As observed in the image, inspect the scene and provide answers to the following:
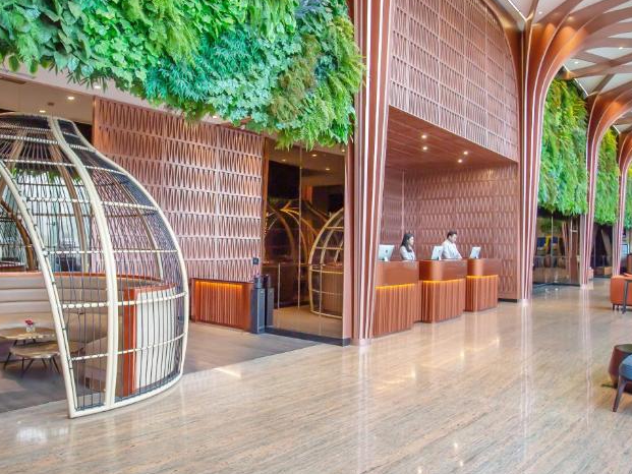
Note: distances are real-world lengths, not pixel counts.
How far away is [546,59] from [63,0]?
44.5 ft

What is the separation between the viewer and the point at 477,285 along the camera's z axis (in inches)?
507

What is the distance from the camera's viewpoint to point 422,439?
4288mm

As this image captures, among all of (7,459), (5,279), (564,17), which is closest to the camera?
(7,459)

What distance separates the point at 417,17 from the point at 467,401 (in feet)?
24.0

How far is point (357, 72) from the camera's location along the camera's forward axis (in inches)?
305

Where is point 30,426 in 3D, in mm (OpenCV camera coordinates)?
(-2304, 1530, 4241)

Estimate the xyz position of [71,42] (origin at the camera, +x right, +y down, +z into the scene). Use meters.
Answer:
(-2.01, -1.60, 4.37)

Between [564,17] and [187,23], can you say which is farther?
[564,17]

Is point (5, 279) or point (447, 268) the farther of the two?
point (447, 268)

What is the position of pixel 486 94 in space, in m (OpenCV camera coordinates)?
(3.86, -3.27, 13.13)

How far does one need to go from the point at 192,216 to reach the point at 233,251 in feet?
4.15

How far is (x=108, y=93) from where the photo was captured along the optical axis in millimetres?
8318

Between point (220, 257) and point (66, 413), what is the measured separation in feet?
19.8

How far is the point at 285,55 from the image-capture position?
6.78 m

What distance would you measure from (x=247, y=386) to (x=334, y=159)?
4141 mm

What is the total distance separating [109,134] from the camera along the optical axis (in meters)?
8.56

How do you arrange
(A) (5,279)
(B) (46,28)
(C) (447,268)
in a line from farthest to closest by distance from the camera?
(C) (447,268) > (A) (5,279) > (B) (46,28)

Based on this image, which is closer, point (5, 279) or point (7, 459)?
point (7, 459)

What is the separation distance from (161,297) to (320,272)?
16.3 feet

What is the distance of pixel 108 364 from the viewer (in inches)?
183

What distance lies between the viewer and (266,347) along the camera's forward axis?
7.90m

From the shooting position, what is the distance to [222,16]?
569cm
